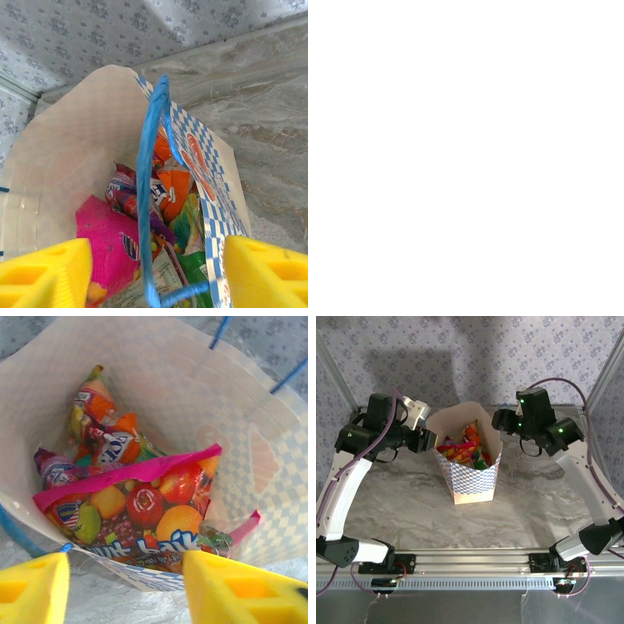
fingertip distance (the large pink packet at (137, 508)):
15.2 centimetres.
